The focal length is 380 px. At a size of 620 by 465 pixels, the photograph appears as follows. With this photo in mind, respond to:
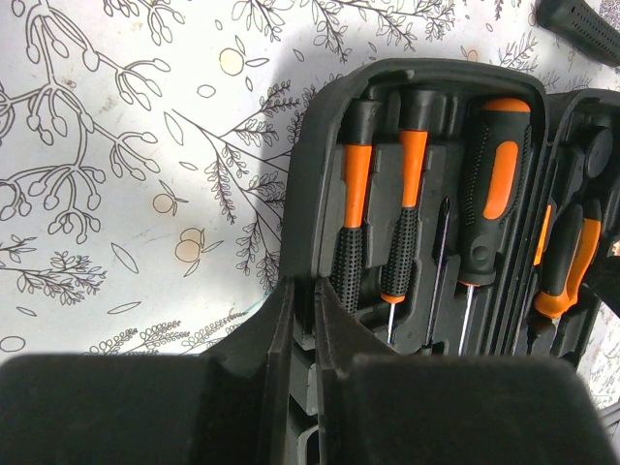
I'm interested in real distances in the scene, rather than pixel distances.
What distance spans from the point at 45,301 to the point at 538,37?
281 mm

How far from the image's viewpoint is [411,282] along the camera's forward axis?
18.3 cm

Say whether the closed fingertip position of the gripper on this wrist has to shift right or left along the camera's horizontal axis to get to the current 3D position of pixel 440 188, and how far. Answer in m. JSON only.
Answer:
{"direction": "right", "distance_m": 0.061}

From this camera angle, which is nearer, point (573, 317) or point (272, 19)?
point (272, 19)

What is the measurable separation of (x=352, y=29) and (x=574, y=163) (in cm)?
19.0

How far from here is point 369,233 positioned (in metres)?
0.154

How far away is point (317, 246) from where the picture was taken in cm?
13.5

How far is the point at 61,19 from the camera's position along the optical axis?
0.102 m

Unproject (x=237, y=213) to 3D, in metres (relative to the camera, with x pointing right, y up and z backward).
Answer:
(-0.029, 0.009, -0.147)

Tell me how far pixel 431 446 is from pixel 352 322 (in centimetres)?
6.8

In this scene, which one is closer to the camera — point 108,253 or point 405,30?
point 108,253

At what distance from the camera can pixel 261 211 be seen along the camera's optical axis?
0.153 meters

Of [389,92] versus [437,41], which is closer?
[389,92]

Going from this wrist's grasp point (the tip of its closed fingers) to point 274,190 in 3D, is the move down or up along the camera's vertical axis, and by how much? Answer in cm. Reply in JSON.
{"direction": "up", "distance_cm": 3.8}

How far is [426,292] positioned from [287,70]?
0.121 m

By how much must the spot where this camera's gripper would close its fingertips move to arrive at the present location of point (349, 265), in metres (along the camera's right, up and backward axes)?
(0.018, 0.007, -0.002)

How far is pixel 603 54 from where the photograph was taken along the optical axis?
24.9 centimetres

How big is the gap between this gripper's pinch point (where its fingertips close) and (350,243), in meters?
0.024

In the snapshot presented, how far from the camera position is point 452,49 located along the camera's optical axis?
187 mm

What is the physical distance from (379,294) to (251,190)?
7.7 centimetres

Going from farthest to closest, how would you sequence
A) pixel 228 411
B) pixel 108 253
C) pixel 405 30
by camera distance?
1. pixel 405 30
2. pixel 108 253
3. pixel 228 411

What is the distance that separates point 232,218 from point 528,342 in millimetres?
252

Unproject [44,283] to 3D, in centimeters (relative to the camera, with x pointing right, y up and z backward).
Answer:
(-8.5, -1.5, -11.7)

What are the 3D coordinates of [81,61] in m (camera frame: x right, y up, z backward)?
(-0.067, 0.051, -0.107)

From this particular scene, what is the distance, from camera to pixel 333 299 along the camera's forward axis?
11.5 cm

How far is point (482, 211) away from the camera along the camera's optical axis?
0.625ft

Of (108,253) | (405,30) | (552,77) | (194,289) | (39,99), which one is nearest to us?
(39,99)
